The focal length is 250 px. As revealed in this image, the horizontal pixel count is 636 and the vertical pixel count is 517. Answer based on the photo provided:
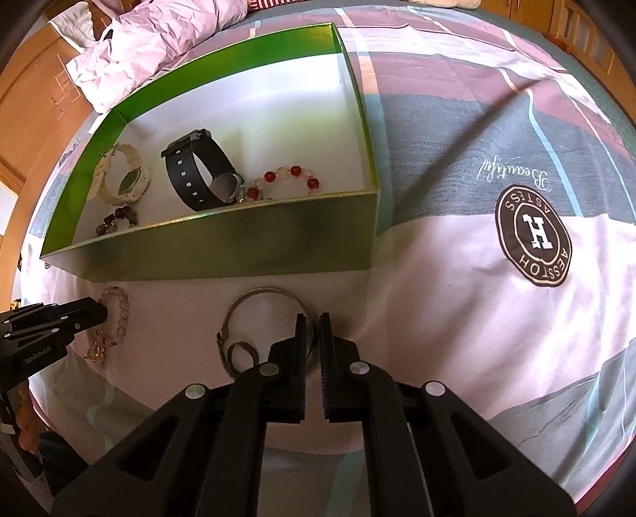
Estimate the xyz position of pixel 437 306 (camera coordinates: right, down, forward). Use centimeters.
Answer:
(6.8, 2.6, 12.3)

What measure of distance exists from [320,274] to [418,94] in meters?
0.203

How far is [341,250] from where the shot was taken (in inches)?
4.35

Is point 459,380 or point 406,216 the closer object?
point 459,380

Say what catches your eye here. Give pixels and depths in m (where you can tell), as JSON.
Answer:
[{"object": "round brown logo", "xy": [533, 235]}, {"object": "bed sheet", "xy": [477, 318], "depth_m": 0.115}, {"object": "crumpled pink pillow", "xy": [158, 40]}, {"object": "pink bead bracelet", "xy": [117, 318]}, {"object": "silver bangle", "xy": [254, 322]}, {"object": "green box", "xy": [223, 242], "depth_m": 0.100}]

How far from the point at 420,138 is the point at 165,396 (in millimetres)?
270

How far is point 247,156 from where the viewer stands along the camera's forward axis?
18.5 cm

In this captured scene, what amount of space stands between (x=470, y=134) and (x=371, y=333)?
0.175 metres

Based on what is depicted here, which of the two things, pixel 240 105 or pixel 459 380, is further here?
pixel 240 105

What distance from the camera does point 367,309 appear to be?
129mm

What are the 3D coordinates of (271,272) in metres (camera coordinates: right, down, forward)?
(-0.025, 0.007, 0.139)

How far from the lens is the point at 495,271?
4.78 inches

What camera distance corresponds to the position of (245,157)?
7.30 inches

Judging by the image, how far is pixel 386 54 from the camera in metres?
0.225

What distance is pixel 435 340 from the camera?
0.116 meters

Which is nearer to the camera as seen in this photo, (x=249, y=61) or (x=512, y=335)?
(x=512, y=335)

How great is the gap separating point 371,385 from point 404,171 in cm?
14.1

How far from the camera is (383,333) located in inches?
4.85
